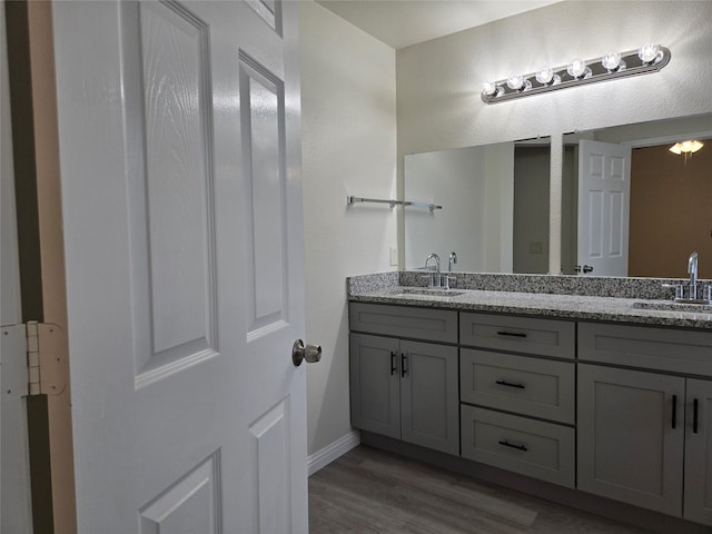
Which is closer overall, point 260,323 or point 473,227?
point 260,323

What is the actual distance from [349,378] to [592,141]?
1.83 meters

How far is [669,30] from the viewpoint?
2.10m

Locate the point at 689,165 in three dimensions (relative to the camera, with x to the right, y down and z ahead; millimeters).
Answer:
(1570, -480, 2152)

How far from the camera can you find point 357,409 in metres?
2.63

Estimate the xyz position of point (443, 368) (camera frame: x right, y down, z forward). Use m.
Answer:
(0.44, 0.51, 2.30)

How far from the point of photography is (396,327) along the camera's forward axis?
2453mm

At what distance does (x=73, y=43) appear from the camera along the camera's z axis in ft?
1.74

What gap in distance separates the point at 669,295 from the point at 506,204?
36.4 inches

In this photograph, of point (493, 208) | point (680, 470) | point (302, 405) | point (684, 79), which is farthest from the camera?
point (493, 208)

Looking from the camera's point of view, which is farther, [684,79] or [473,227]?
[473,227]

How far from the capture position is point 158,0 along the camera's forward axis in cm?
68

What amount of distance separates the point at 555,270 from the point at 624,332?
0.72 m

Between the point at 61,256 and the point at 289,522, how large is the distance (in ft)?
2.85

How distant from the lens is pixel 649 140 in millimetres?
2217

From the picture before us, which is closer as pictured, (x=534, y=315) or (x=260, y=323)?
(x=260, y=323)

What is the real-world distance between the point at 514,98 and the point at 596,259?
3.22 ft

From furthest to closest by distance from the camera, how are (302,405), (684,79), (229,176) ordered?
(684,79) → (302,405) → (229,176)

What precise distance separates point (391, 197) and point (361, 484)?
1.69 m

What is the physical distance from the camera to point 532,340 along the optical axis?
80.0 inches

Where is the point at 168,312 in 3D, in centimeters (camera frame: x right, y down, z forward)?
(-29, 7, 70)

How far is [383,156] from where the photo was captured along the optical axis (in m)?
2.88

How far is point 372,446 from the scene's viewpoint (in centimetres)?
265
